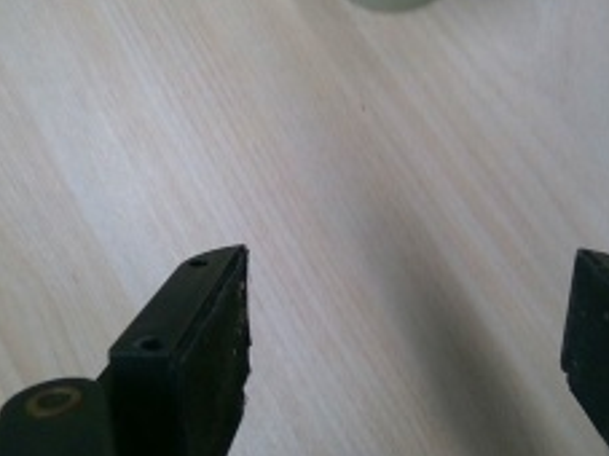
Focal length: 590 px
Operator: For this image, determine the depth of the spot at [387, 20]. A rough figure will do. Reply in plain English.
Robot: The range from the camera to the spot at [387, 20] is 16 cm.
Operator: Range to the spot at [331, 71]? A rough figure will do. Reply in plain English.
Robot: By my estimate, the spot at [331, 71] is 16 cm from the camera.
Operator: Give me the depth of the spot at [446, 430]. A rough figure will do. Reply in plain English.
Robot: The camera depth at the spot at [446, 430] is 15 cm.
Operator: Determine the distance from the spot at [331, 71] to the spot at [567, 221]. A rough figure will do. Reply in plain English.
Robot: The distance from the spot at [331, 71] to the spot at [567, 221] is 7 cm.
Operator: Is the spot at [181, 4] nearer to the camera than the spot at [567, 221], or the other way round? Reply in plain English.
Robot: The nearer to the camera, of the spot at [567, 221] and the spot at [181, 4], is the spot at [567, 221].
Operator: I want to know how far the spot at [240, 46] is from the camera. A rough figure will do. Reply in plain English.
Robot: From where the picture was taken, the spot at [240, 46] is about 16 cm away.
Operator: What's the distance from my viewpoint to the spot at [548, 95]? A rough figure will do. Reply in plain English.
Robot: Along the camera's viewing axis, the spot at [548, 95] is 15 cm out.
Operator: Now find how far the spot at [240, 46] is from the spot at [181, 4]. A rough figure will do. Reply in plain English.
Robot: The actual distance between the spot at [181, 4] and the spot at [240, 46] is close to 2 cm.
